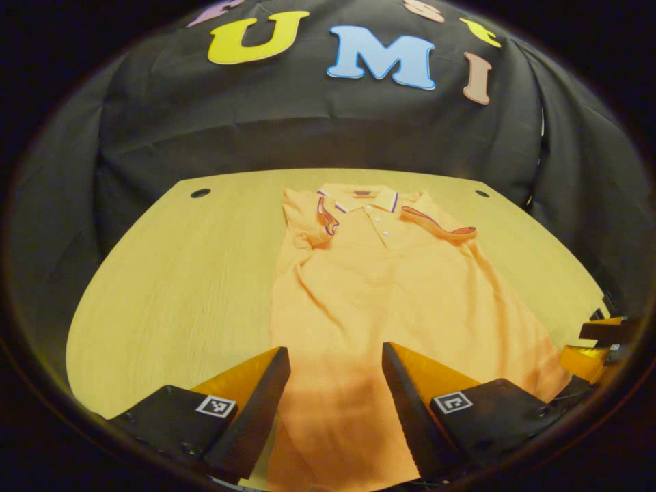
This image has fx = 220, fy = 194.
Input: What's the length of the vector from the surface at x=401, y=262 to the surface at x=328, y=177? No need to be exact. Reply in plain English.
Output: Just about 16 inches.
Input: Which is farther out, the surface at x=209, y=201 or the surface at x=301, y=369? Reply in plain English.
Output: The surface at x=209, y=201 is further.
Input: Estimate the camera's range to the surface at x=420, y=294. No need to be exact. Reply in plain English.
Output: Depth: 11 inches.
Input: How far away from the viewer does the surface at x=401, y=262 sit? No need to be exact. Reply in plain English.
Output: About 13 inches from the camera.
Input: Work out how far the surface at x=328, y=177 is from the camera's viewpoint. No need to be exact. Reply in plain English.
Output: 25 inches, roughly.
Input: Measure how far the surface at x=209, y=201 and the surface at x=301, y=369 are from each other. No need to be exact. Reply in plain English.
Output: 19 inches
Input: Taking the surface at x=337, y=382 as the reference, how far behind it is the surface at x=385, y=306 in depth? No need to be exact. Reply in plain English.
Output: Around 3 inches, I think.
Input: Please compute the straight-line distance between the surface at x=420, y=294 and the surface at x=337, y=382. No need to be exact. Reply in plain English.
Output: I'd say 6 inches.
